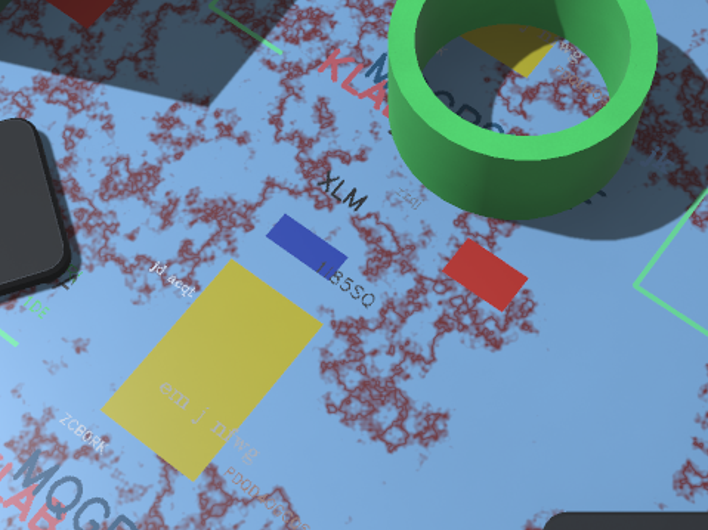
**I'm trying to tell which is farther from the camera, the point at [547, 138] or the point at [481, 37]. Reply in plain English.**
The point at [481, 37], by depth.

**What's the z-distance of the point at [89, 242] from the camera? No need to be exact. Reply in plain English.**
That's 21 inches.

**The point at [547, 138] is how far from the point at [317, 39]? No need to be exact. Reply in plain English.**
roughly 5 inches

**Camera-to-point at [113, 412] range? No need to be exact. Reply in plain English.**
20 inches, roughly.

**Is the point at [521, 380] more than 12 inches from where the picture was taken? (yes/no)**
yes

